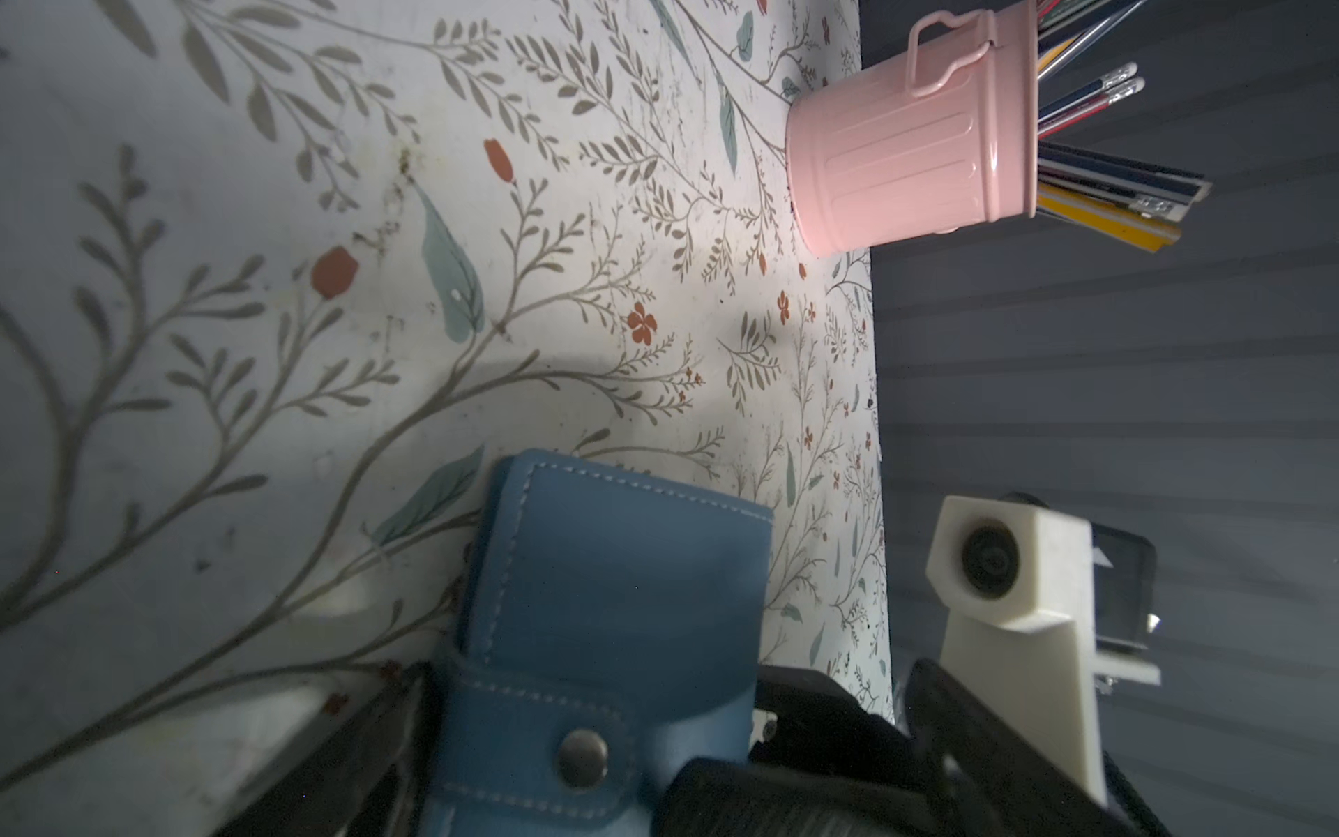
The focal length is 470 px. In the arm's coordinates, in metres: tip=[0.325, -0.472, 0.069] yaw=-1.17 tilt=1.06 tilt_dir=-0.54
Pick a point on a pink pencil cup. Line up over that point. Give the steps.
Pink pencil cup: at (905, 152)
Spot straight below the gripper: (666, 691)
Gap right in the picture ≈ 0.177 m
Gap up in the picture ≈ 0.185 m
Picture right, in the arm's axes = (cos(yaw), sin(yaw)) = (cos(-1.17), sin(-1.17)) = (0.390, -0.921)
Picture up, in the arm's axes = (-sin(yaw), cos(yaw)) = (0.921, 0.390)
Move = gap right × picture right + gap up × picture up = 0.177 × (0.390, -0.921) + 0.185 × (0.921, 0.390) = (0.239, -0.091) m
Goal = tip + move = (0.325, -0.472) + (0.239, -0.091) = (0.564, -0.563) m
Distance to move = √(0.239² + (-0.091)²) = 0.256 m
Lined up to begin with (within 0.02 m)? 0.256 ≥ 0.02, so no
